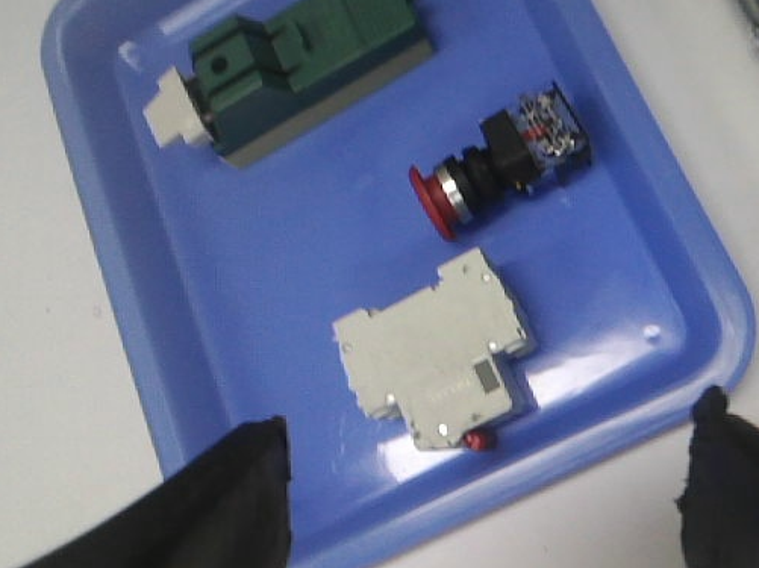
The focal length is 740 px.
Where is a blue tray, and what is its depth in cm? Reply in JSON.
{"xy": [232, 267], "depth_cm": 37.4}
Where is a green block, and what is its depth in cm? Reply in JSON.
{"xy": [273, 78], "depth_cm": 34.4}
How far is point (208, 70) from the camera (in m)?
0.34
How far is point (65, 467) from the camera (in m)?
0.38
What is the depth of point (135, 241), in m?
0.37
